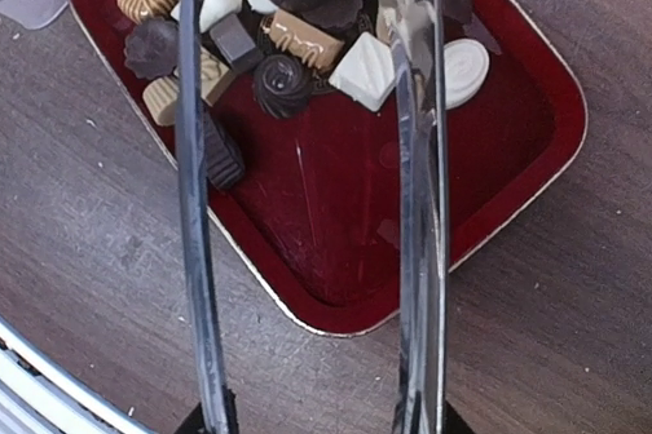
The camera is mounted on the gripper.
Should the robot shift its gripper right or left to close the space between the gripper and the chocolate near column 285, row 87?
Left
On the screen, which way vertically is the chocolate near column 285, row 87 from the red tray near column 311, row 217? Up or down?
Up
